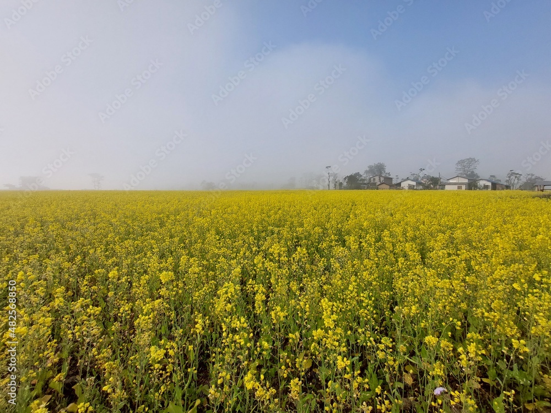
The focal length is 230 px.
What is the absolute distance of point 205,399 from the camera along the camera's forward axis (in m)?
2.19

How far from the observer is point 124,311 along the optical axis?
118 inches

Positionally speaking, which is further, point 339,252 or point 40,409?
point 339,252

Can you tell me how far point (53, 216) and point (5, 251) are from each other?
16.4 ft

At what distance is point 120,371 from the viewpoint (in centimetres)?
221

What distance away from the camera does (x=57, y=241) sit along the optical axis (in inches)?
232

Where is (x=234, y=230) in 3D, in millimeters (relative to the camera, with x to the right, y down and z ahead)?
(-1316, 769, 7293)

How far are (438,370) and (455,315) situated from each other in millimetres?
1399

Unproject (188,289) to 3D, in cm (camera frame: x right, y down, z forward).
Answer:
(-140, 135, 368)

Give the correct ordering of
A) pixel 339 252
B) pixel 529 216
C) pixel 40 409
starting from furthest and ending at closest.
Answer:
pixel 529 216 → pixel 339 252 → pixel 40 409

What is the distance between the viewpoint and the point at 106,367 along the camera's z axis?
1.99 m

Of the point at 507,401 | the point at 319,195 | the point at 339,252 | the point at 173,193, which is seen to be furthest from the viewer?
the point at 173,193

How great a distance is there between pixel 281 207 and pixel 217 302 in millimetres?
8552

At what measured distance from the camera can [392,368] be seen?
2.24 meters

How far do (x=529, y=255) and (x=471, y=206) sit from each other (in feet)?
29.3

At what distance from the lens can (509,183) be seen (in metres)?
72.9

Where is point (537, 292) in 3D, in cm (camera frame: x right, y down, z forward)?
(305, 100, 264)

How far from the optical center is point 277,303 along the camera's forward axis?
3.19 meters

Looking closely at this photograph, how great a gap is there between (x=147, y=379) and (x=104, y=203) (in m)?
15.7

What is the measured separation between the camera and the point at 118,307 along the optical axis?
340cm

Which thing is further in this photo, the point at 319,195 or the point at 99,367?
the point at 319,195

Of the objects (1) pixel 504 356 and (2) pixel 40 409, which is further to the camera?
(1) pixel 504 356

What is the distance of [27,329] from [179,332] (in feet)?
4.24
